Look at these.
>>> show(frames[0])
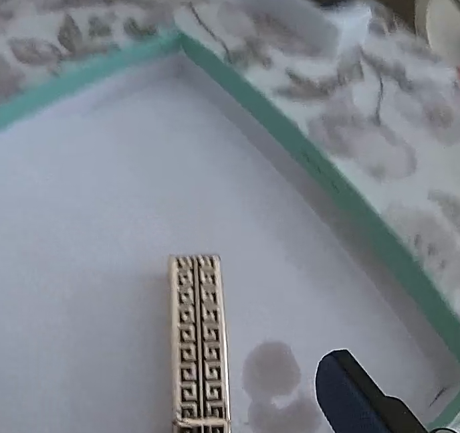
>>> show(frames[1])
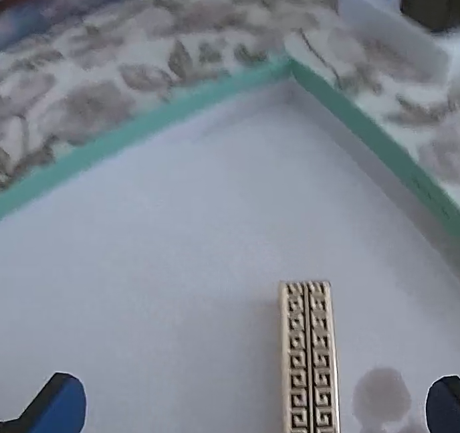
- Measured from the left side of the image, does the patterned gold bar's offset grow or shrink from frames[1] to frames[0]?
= shrink
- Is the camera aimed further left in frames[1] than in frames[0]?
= yes
